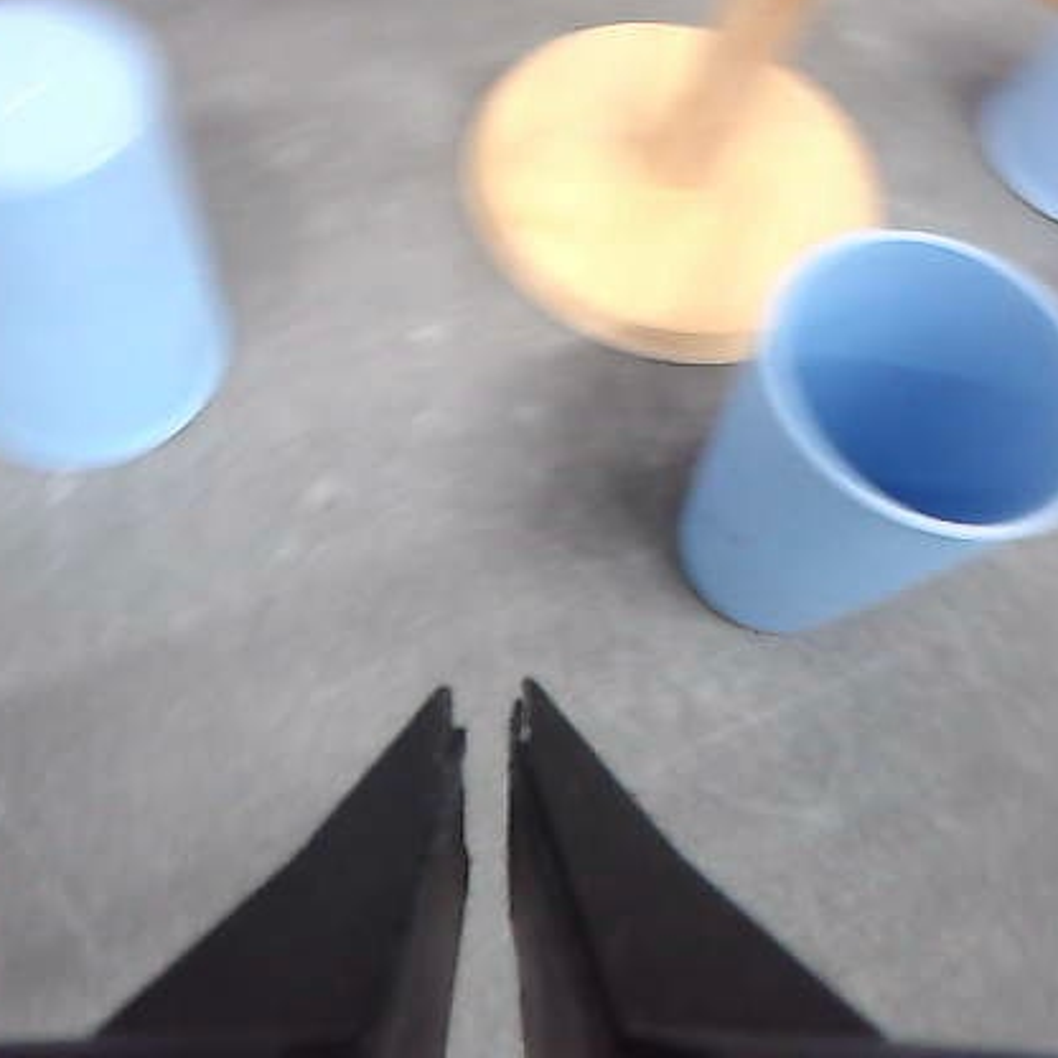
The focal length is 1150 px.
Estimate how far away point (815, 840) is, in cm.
32.7
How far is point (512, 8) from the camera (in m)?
0.472
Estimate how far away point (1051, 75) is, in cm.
44.4
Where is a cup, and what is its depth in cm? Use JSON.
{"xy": [919, 420], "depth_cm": 33.1}
